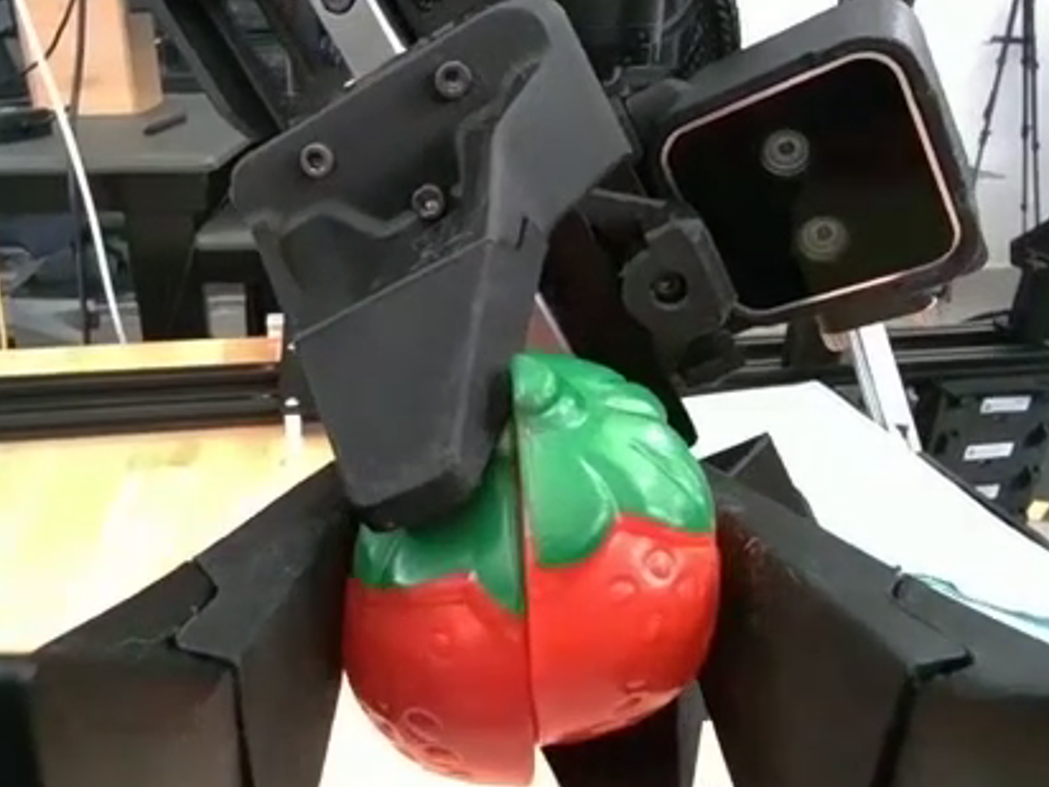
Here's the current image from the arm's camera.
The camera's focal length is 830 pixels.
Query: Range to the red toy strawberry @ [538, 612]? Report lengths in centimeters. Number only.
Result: 7.7
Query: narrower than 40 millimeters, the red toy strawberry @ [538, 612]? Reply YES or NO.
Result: YES.
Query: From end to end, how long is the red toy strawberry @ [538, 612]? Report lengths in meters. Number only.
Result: 0.044
